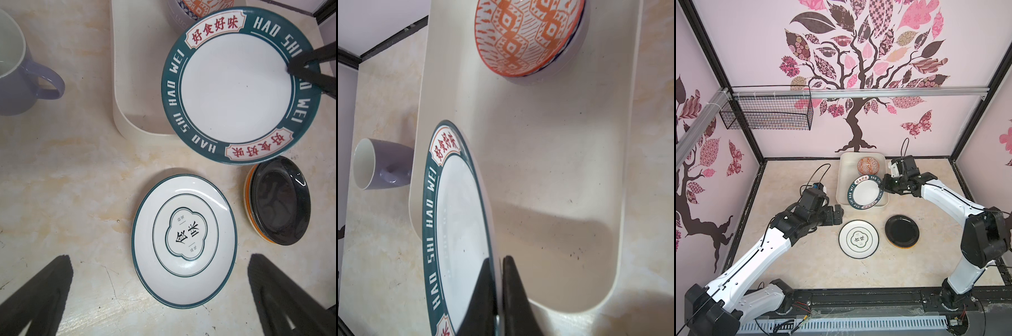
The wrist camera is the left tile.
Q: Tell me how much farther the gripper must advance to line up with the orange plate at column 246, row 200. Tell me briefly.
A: Approx. 8.3 inches.
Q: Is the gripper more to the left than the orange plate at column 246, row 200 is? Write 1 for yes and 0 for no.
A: 1
